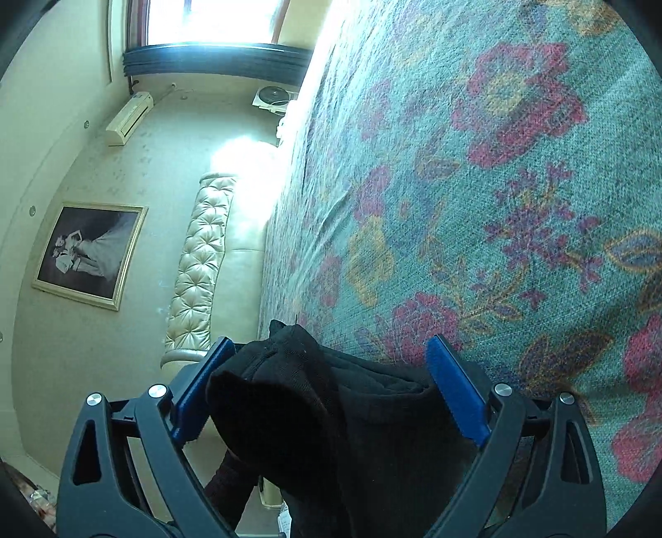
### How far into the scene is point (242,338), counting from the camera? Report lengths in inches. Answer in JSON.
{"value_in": 49.1}

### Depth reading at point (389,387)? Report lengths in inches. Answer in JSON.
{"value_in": 5.2}

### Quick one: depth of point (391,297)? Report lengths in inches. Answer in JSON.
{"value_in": 7.1}

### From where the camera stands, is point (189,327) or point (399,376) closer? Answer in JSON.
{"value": "point (399,376)"}

